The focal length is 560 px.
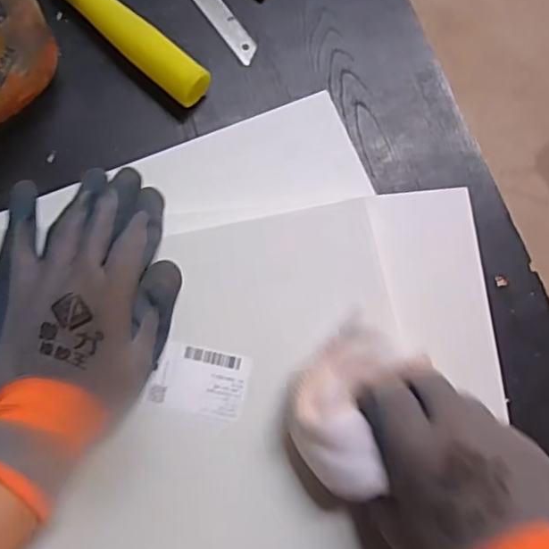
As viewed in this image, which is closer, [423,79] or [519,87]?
[423,79]

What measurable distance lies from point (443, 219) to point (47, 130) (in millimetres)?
291

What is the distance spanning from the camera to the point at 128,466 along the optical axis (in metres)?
0.319

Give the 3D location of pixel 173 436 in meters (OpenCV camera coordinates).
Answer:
(-0.061, 0.098, 0.326)

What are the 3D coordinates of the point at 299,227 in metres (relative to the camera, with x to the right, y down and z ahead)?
(0.015, -0.030, 0.372)

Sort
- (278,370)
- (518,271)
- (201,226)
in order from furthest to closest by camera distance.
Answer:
(518,271), (201,226), (278,370)

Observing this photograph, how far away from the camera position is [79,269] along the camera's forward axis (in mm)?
309

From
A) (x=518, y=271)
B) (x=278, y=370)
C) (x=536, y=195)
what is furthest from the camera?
(x=536, y=195)

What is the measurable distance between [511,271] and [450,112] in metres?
0.132

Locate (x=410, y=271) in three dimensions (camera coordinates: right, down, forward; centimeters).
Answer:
(8.7, 0.0, 37.4)

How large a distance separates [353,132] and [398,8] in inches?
4.40

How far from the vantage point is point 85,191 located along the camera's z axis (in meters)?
0.342

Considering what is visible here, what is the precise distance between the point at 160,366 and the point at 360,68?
0.925 ft

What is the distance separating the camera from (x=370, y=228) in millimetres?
368

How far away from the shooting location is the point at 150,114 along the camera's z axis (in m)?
0.427

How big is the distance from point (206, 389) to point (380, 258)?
138 mm

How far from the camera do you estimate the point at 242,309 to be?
355mm

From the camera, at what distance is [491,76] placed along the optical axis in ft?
4.664

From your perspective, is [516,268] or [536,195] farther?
[536,195]

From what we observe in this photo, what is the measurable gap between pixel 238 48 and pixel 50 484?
0.340 m

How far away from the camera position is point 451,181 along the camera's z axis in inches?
17.52

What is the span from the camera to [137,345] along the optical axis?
0.306 meters
